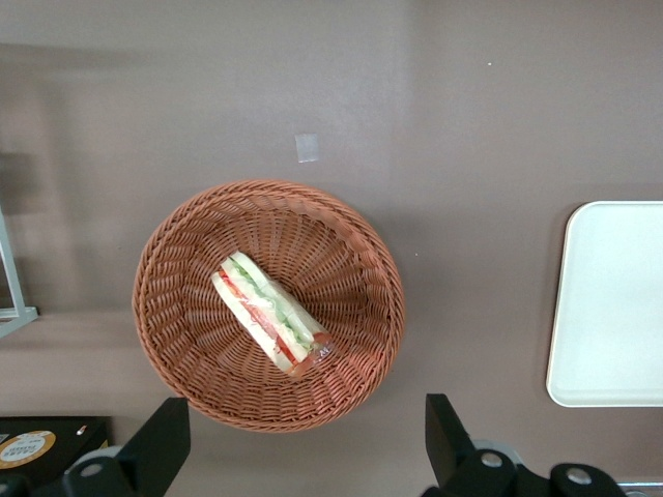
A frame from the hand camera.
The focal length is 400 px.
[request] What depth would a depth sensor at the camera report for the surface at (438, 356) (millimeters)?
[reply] approximately 508 millimeters
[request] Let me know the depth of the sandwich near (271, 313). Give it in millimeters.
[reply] approximately 396 millimeters
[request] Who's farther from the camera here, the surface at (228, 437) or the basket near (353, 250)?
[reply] the surface at (228, 437)
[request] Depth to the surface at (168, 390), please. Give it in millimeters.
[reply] approximately 522 millimeters
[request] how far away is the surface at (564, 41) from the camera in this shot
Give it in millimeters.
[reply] approximately 425 millimeters
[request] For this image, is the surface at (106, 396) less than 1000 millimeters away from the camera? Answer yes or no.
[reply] yes
